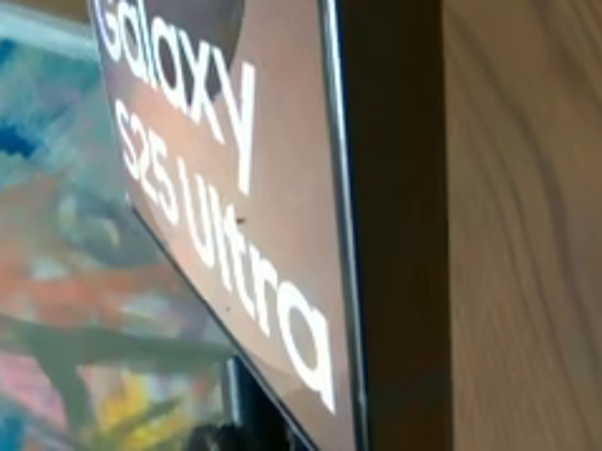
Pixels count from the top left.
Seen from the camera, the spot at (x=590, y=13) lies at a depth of 0.40 meters.
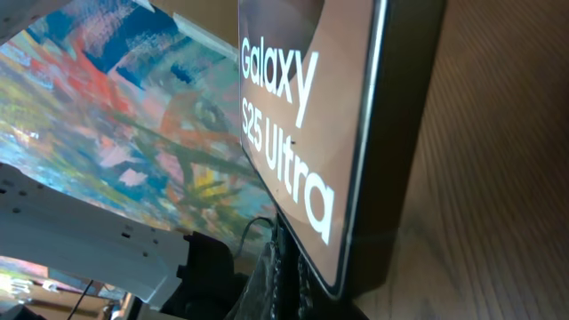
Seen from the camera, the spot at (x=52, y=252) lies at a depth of 0.26 meters.
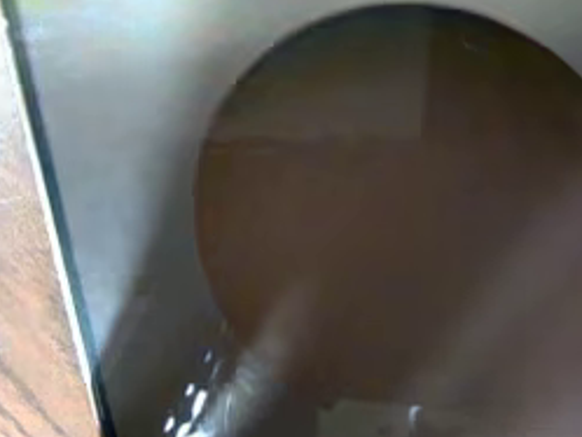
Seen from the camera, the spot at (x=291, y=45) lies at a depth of 0.14 meters.
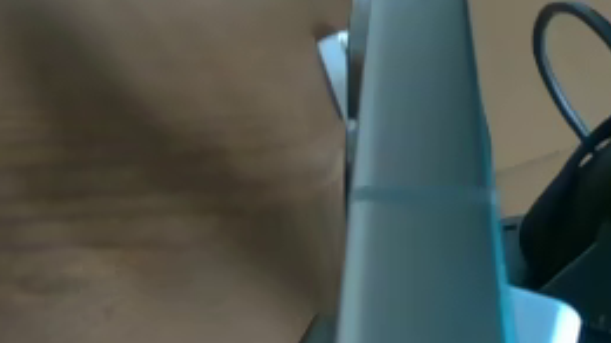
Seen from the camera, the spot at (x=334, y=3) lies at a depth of 0.84 meters.
